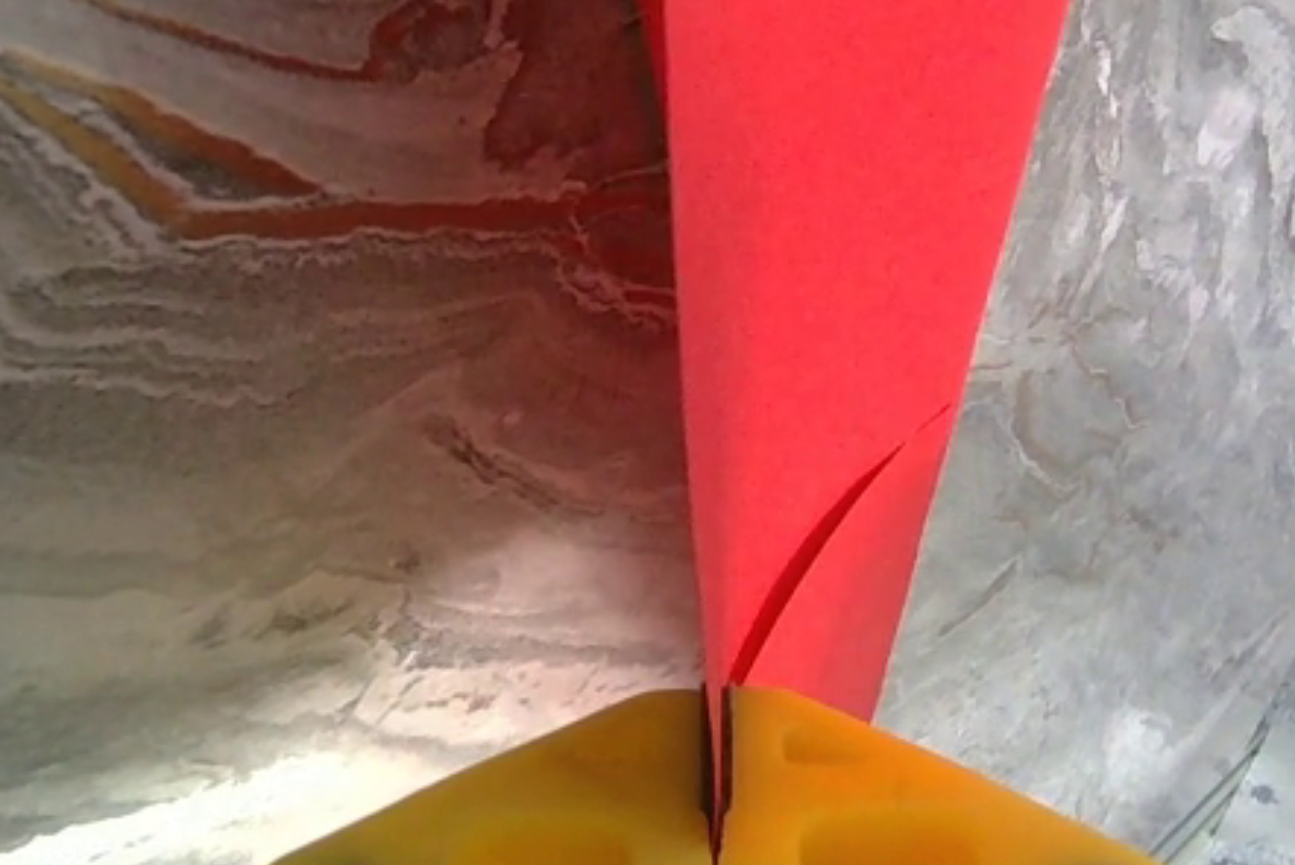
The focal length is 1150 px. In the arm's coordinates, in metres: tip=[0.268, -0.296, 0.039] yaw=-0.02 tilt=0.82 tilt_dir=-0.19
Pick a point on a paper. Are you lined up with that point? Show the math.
Paper: pixel (874, 60)
Spot straight below the gripper: (509, 592)
Offset right in the image ≈ 0.044 m
Offset up in the image ≈ 0.042 m
Image right, in the arm's axes = (cos(yaw), sin(yaw)) = (cos(-0.02), sin(-0.02)) = (1.000, -0.020)
Image up, in the arm's axes = (-sin(yaw), cos(yaw)) = (0.020, 1.000)
Move = offset right × image right + offset up × image up = 0.044 × (1.000, -0.020) + 0.042 × (0.020, 1.000) = (0.045, 0.041) m
Target = tip + move = (0.268, -0.296) + (0.045, 0.041) = (0.313, -0.255) m
Length of the move = √(0.045² + 0.041²) = 0.061 m
Lined up (within 0.02 m)? 0.061 ≥ 0.02, so no
